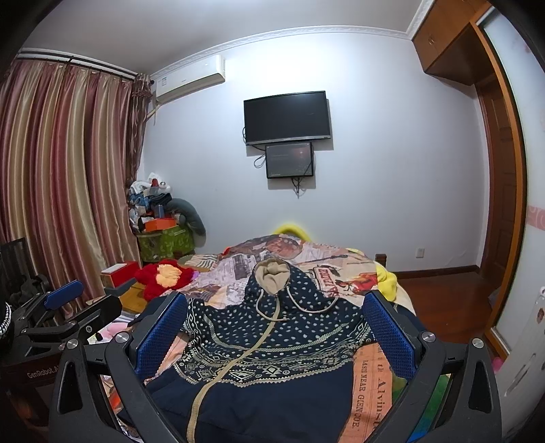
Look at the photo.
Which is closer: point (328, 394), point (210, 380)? Point (328, 394).
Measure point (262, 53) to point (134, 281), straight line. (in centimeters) 226 cm.
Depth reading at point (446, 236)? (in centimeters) 152 cm.
